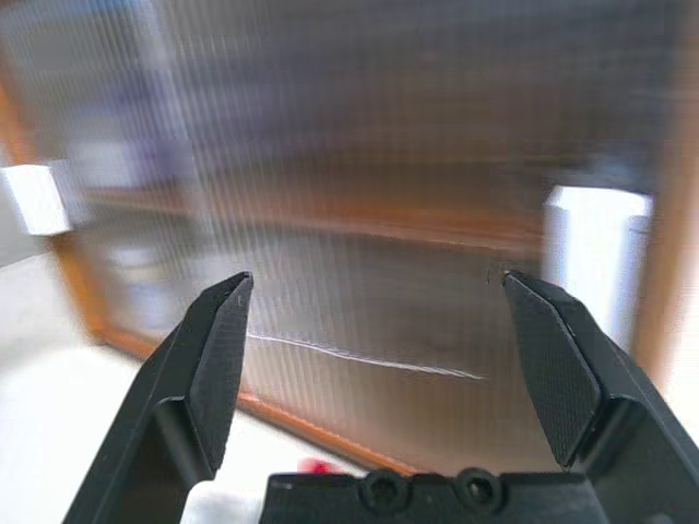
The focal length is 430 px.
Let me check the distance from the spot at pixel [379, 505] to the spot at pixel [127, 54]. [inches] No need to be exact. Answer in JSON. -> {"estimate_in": 11}
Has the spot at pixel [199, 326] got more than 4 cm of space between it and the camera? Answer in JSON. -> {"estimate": true}
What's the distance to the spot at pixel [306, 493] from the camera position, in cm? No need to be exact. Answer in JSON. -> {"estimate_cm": 6}
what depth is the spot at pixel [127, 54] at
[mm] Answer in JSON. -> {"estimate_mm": 258}
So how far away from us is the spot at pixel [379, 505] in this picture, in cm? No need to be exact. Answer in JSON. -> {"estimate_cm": 6}
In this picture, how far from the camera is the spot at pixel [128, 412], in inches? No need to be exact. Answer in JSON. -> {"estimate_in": 3}
